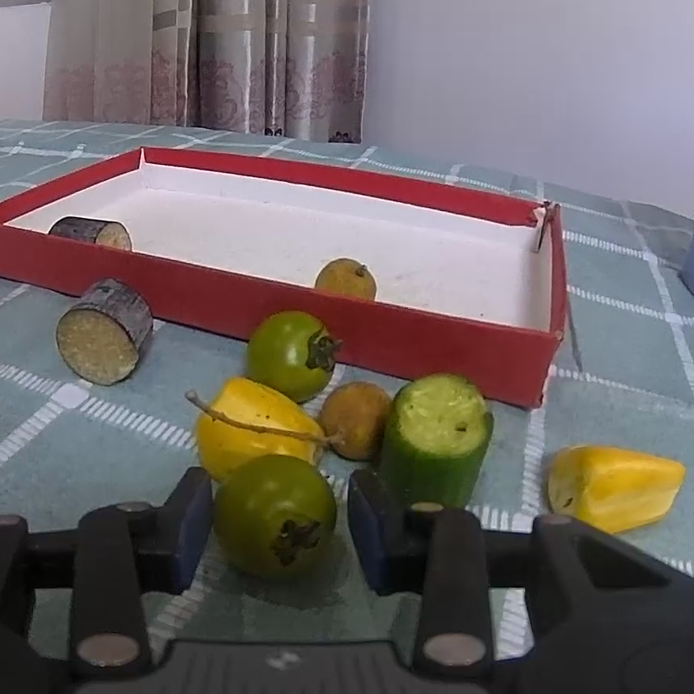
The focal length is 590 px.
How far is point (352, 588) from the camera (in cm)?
15.6
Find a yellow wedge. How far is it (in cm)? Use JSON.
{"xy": [614, 489], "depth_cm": 16.0}
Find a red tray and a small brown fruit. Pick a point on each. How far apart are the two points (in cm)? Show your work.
Red tray: pixel (195, 312), depth ≈ 26.6 cm
Small brown fruit: pixel (356, 418), depth ≈ 19.4 cm
Difference in the image plane ≈ 7.4 cm
Depth difference = 26.6 − 19.4 = 7.2 cm
Total distance = √(difference in the image plane² + depth difference²) = √(7.4² + 7.2²) = 10.3 cm
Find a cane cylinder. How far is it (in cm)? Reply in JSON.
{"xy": [104, 343], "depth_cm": 22.8}
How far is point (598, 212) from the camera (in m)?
0.486
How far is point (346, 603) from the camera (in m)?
0.152
